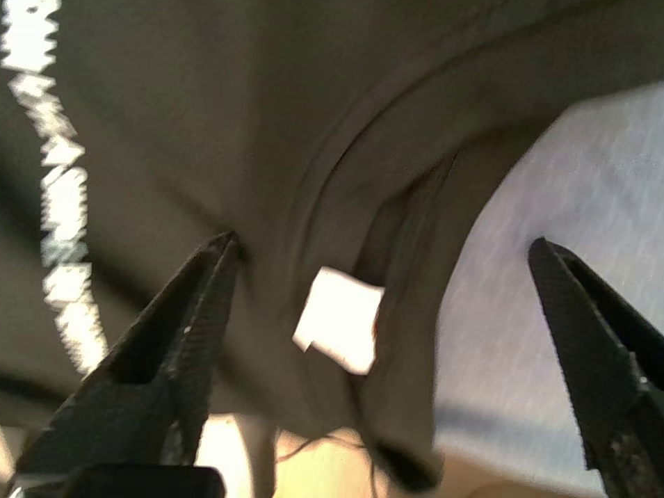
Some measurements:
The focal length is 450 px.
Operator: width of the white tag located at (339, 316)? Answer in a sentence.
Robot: The white tag located at (339, 316) is approximately 2.1 cm in width.
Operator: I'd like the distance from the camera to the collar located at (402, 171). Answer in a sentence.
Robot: The camera sees the collar located at (402, 171) at a depth of 10.4 cm.
